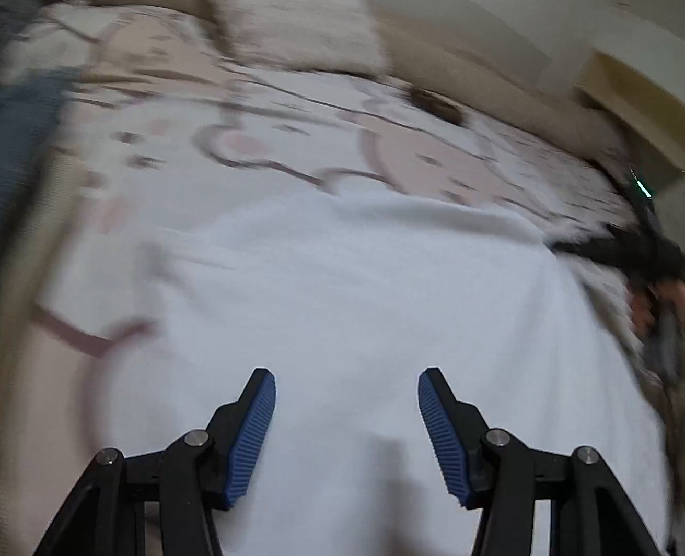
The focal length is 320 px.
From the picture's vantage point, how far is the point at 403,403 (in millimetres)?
159

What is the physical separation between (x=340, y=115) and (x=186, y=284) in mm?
358

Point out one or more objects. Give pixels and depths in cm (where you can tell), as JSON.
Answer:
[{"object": "beige headboard cushion", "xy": [478, 72], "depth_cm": 81.9}, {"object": "tan box", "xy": [651, 109]}, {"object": "white garment", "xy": [348, 302], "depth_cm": 19.6}, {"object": "fluffy cream pillow", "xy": [295, 15]}]

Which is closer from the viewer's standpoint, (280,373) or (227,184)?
(280,373)

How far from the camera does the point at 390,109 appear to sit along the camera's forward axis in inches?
20.30

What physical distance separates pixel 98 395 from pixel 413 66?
0.955 metres

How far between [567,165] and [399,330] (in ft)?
3.681

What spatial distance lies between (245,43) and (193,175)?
44.5cm

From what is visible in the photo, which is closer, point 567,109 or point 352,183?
point 352,183

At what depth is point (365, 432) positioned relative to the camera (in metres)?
0.142

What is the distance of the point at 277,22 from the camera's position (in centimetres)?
48.0

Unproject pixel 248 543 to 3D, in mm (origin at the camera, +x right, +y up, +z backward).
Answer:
(-37, -103, -90)

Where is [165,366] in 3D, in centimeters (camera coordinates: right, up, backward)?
(-8.4, -4.1, -13.2)

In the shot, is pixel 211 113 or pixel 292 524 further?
pixel 211 113

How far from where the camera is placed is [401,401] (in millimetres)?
159

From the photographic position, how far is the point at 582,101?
1134mm

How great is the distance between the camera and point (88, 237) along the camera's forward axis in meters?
0.162

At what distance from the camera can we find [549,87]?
1.122 meters
